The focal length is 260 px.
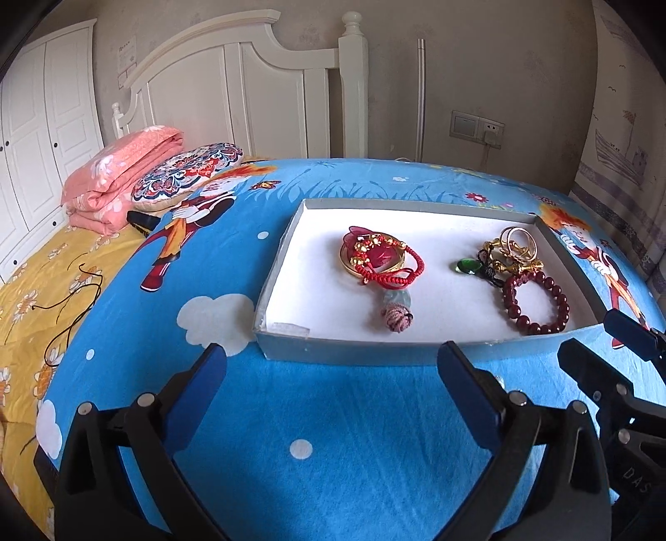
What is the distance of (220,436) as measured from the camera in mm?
121

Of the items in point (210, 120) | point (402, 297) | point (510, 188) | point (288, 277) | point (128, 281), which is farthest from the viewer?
point (210, 120)

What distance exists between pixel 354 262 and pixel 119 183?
0.994 meters

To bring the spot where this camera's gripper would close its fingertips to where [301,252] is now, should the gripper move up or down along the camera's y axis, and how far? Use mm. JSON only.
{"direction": "up", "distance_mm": 54}

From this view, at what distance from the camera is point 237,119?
2.639ft

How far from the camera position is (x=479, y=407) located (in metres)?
0.067

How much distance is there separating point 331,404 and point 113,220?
1.001 meters

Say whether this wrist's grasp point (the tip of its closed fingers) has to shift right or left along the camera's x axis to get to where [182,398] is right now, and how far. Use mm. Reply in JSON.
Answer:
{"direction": "left", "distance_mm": 49}

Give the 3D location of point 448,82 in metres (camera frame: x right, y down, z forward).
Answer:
(0.349, -0.574, 0.550)

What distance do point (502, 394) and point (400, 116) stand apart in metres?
0.829

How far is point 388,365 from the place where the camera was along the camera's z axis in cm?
15.3

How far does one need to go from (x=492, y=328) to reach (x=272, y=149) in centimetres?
91.5

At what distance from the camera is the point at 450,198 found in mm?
341

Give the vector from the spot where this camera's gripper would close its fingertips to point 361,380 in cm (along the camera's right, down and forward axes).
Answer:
(1.8, 3.2, 2.0)

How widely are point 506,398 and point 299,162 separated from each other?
470mm

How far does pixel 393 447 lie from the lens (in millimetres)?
116

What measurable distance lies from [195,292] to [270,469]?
0.548ft

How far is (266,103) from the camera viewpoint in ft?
2.417

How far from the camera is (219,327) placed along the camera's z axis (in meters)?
0.184

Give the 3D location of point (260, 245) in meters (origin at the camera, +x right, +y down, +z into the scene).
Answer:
(-0.076, -0.030, 0.262)

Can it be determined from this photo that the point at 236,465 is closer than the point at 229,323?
Yes

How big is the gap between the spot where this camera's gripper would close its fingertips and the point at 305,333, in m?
0.015

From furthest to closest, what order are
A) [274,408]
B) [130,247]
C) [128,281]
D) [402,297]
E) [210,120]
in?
[210,120] > [130,247] > [128,281] > [402,297] > [274,408]

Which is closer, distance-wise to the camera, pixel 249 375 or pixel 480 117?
pixel 249 375

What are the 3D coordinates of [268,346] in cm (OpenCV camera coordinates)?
(-3.9, 4.5, 14.9)

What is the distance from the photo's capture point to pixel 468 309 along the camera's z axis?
18.4 cm

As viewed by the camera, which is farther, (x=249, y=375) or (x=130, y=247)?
(x=130, y=247)
